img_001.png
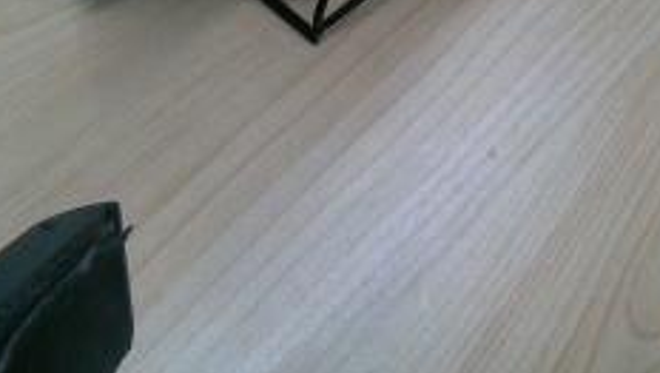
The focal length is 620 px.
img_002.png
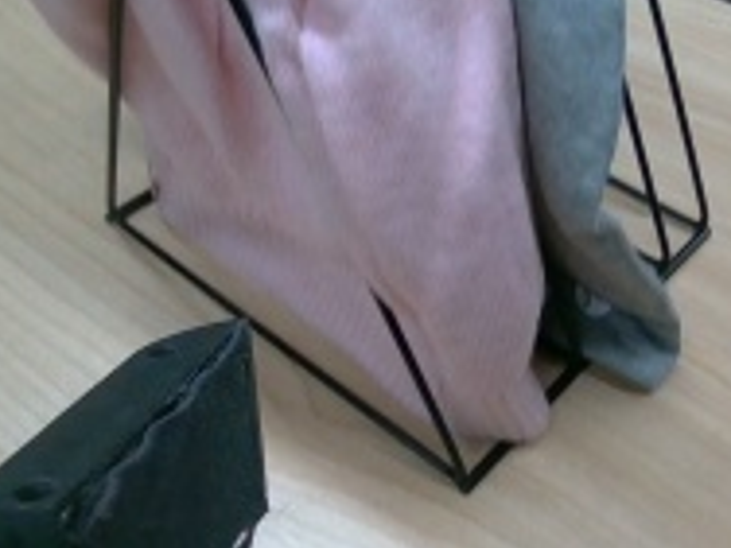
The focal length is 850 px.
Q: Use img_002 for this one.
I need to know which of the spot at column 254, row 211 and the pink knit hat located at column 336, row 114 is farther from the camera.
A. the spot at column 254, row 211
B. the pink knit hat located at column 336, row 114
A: A
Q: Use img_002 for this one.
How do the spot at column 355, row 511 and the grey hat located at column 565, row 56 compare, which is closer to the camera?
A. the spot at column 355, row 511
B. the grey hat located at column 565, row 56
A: B
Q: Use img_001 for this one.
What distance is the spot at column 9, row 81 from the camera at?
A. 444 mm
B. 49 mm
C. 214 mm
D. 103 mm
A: C
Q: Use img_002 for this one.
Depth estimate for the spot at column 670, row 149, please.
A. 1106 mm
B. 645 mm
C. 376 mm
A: C
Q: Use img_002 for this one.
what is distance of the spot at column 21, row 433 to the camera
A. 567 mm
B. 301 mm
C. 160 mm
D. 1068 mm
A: B
